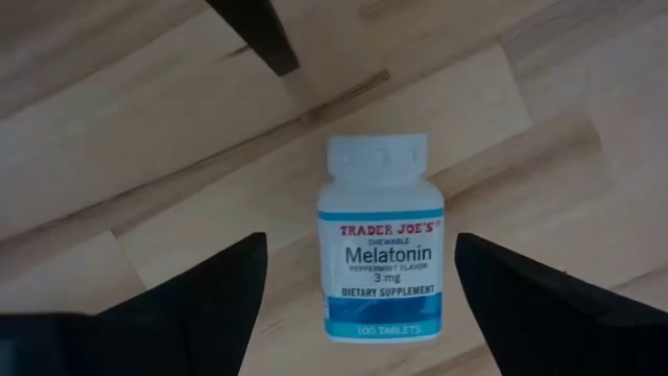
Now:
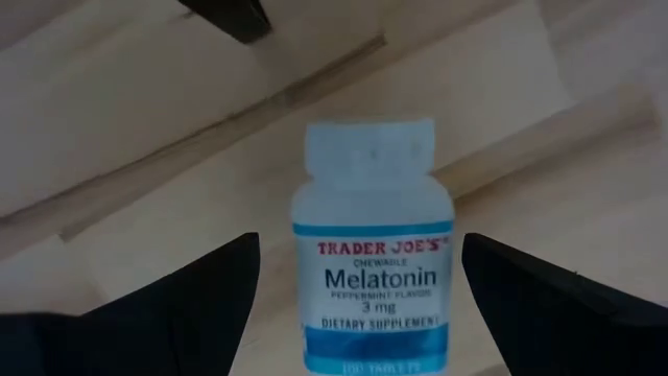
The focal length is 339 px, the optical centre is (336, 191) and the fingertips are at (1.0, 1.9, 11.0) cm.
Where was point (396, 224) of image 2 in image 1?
[399, 211]
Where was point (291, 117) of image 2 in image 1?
[312, 134]
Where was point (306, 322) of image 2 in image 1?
[329, 291]
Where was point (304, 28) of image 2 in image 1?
[324, 65]
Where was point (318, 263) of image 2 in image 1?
[341, 242]
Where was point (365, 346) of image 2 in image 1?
[376, 310]
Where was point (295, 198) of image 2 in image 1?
[322, 192]
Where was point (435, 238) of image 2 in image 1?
[430, 222]
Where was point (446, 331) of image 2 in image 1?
[439, 299]
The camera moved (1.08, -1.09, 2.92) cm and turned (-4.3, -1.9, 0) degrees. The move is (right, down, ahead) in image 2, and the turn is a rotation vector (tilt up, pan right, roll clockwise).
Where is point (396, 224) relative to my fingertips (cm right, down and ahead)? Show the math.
Same point in image 1: (399, 211)
Lens distortion: small
Corrected for the turn = (399, 211) rotated by (4.3, 1.9, 0) degrees = (411, 186)
Disparity in y = 186 - 224 = -38 px
Pixels from centre = 186 - 191 = -5 px
Depth = (focal length * move down - pixels from centre * move ahead) / disparity = (339 * (-1.09) - (-5) * 2.92) / (-38) = (-369.51 - (-14.6)) / (-38) = -354.91 / (-38) = 9.3 cm
Right of the camera = (x - centre x) * depth / focal length = (396 - 336) * 9.3 / 339 = 1.6 cm
Down from the camera = (y - centre y) * depth / focal length = (224 - 191) * 9.3 / 339 = 0.9 cm
From the fingertips = (right, down, depth) - fingertips = (1.6, 0.9, 9.3) - (1.0, 1.9, 11.0) = (0.6, -1.0, -1.7) cm
If I closed now, would that point be between the fingertips? maybe
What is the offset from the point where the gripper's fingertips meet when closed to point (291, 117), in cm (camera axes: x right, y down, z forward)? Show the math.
Same point in image 1: (312, 134)
Lens distortion: small
Corrected for the turn = (312, 134) rotated by (4.3, 1.9, 0) degrees = (323, 108)
Disparity in x = 323 - 291 = 32 px
Pixels from centre = 323 - 336 = -13 px
Depth = (focal length * move right - pixels from centre * move ahead) / disparity = (339 * 1.08 - (-13) * 2.92) / 32 = (366.12 - (-37.96)) / 32 = 404.08 / 32 = 12.6 cm
Right of the camera = (x - centre x) * depth / focal length = (291 - 336) * 12.6 / 339 = -1.7 cm
Down from the camera = (y - centre y) * depth / focal length = (117 - 191) * 12.6 / 339 = -2.8 cm
From the fingertips = (right, down, depth) - fingertips = (-1.7, -2.8, 12.6) - (1.0, 1.9, 11.0) = (-2.7, -4.7, 1.6) cm
If I closed now, would that point be between the fingertips? no
